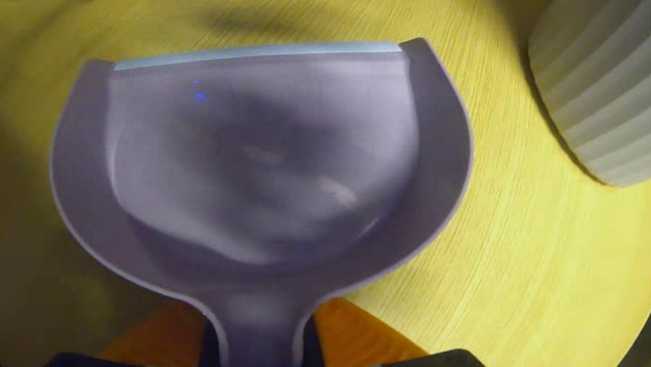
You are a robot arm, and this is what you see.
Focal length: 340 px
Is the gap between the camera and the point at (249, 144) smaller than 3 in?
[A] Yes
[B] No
[B] No
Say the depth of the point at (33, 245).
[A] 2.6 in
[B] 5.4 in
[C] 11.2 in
[B] 5.4 in
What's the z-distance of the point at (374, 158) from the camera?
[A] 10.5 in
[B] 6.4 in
[B] 6.4 in
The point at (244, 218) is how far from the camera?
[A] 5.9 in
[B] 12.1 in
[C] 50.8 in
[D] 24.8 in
[A] 5.9 in
